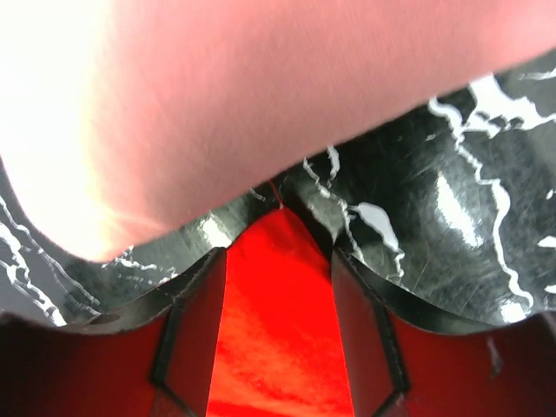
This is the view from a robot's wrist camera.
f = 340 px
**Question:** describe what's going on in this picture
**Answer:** two dark gripper fingers with a reddish tint reach in from the bottom, with bright red material between them. a big, blurry pink and white shape covers much of the top. behind it all is a shiny black surface with white marble-like veins.

**Question:** Depth estimate for the point at (279, 330), please. Measure in inches. Roughly is fine. Leave out the unit.
**Answer:** 7

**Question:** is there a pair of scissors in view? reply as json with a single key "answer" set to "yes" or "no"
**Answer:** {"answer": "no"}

**Question:** Under 4 in from the camera, the spot at (91, 274)? Answer yes or no.
**Answer:** no

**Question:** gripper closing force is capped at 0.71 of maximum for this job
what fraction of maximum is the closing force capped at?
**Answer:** 0.71 of maximum

**Question:** Guess how far the spot at (452, 349) is from the lens. Measure in inches. Roughly is fine. Leave out the unit.
**Answer:** 2

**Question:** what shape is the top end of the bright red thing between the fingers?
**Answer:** it narrows to a blunt point at the top.

